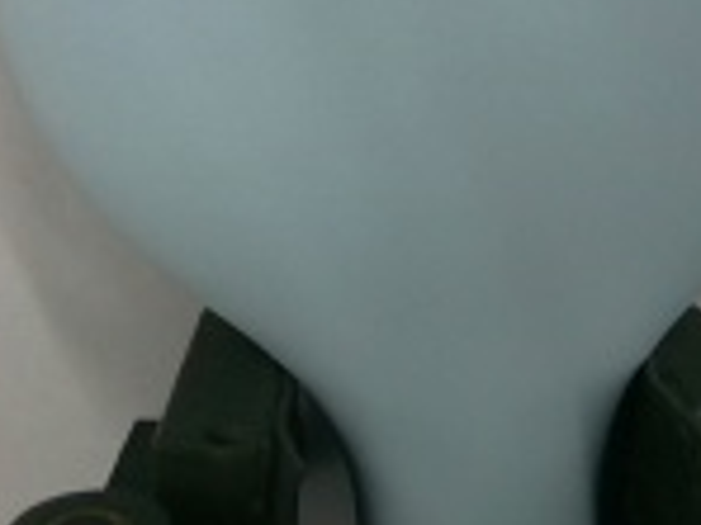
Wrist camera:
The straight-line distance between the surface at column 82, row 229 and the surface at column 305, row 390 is 4.3 centimetres.
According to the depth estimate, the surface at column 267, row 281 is 7.0 centimetres from the camera.
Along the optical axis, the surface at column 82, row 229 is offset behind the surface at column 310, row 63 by 4.3 centimetres.
